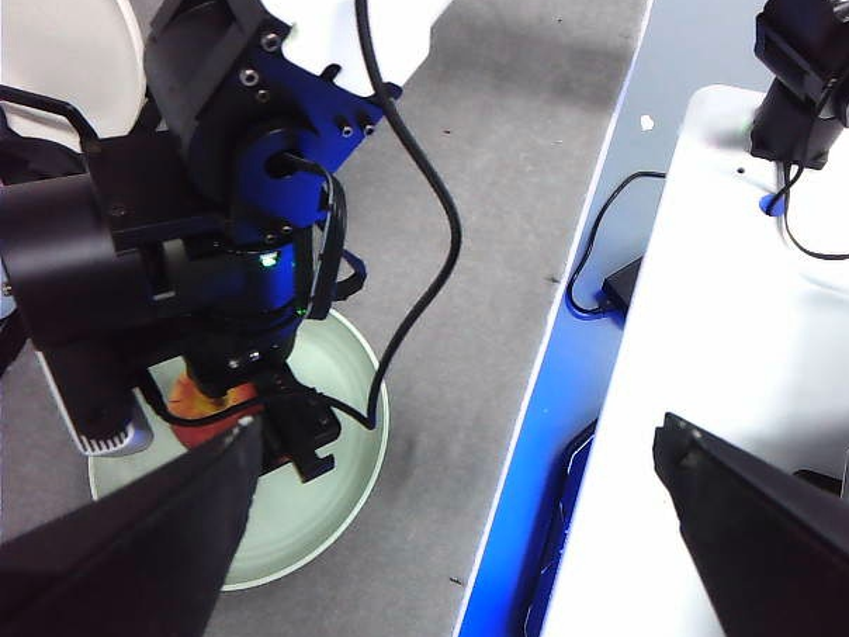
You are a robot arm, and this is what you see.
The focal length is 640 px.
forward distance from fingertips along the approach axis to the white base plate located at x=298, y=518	23.1 cm.
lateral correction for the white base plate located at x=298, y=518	Left.
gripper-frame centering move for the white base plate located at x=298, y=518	10.6 cm left / 20.5 cm down.
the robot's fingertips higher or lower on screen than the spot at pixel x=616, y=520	Higher.
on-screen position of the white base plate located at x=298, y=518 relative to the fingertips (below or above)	Below.
